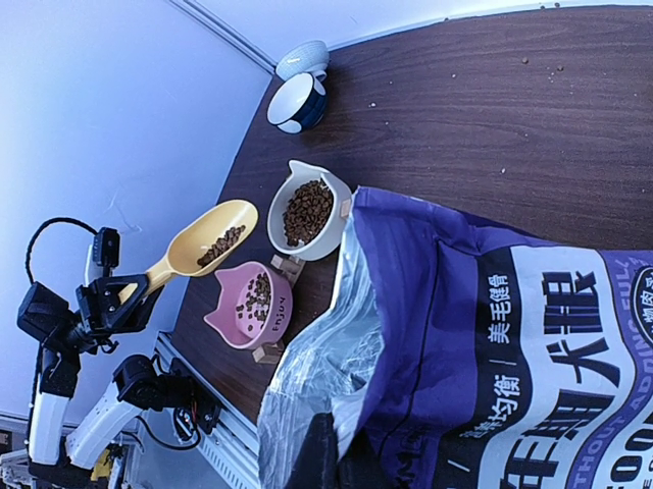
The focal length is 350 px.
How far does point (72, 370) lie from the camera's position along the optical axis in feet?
1.22

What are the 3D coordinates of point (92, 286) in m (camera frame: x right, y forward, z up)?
(-0.303, 0.364, -0.056)

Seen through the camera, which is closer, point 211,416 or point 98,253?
point 98,253

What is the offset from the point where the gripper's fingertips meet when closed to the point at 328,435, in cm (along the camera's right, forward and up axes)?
(-0.3, -1.5, 0.7)

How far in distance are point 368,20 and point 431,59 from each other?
0.20 m

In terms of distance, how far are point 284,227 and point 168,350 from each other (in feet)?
1.40

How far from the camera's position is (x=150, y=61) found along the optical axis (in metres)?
0.62

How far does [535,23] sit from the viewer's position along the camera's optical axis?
1.212ft

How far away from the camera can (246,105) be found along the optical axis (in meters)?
0.82

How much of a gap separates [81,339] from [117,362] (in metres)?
0.35

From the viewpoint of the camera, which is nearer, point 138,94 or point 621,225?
point 621,225

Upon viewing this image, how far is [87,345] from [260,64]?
2.500 ft

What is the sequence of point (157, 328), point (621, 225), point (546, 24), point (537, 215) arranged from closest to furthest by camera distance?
point (621, 225), point (537, 215), point (546, 24), point (157, 328)

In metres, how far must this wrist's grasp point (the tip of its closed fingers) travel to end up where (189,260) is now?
0.34

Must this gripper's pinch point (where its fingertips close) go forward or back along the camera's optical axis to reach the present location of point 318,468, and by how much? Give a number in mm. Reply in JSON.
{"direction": "back", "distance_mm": 28}

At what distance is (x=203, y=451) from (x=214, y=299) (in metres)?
0.29

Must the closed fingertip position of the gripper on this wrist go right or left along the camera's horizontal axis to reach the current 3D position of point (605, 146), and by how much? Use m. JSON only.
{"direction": "right", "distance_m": 0.289}

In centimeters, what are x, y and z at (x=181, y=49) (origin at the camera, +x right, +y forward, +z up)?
(-34.9, 66.5, 44.8)

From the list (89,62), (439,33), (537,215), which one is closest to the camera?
(537,215)

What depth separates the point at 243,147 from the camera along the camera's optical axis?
746 millimetres

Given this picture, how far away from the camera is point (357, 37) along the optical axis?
0.62 m

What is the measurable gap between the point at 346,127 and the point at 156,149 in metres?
0.43

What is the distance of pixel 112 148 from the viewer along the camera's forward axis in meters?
0.60

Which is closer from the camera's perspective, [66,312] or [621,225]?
[621,225]

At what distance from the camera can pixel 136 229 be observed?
26.20 inches

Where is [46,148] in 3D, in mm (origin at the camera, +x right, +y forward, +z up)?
(-556, 497, 184)

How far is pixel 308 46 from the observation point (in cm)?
56.9
